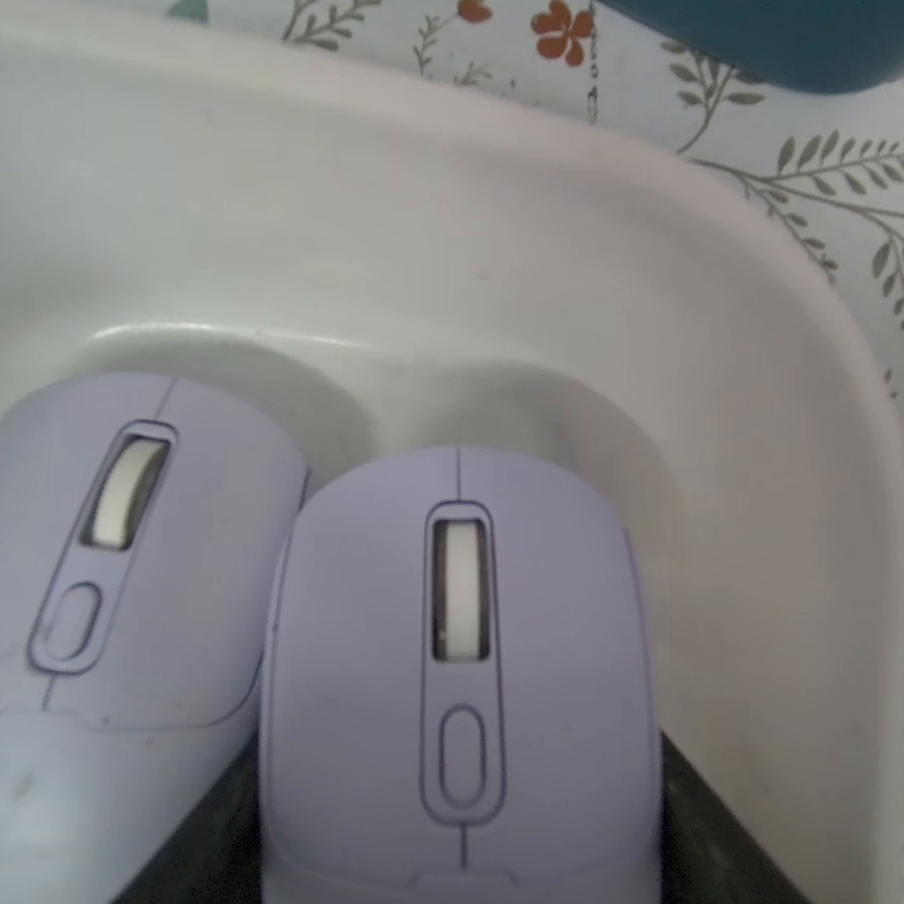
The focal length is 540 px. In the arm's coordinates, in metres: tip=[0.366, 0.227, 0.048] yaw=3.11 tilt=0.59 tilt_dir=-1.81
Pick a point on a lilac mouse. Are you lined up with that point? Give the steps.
Lilac mouse: at (448, 646)
Where the gripper would land: (464, 757)
Error right in the image ≈ -0.006 m
Error up in the image ≈ 0.023 m
Image right, in the arm's axes = (cos(yaw), sin(yaw)) = (cos(3.11), sin(3.11)) = (-1.000, 0.032)
Image up, in the arm's axes = (-sin(yaw), cos(yaw)) = (-0.032, -1.000)
Move = error right × image right + error up × image up = -0.006 × (-1.000, 0.032) + 0.023 × (-0.032, -1.000) = (0.005, -0.023) m
New position = tip + move = (0.366, 0.227) + (0.005, -0.023) = (0.371, 0.204) m
Length of the move = √(0.005² + (-0.023)²) = 0.024 m
Lined up (within 0.02 m)? 0.024 ≥ 0.02, so no
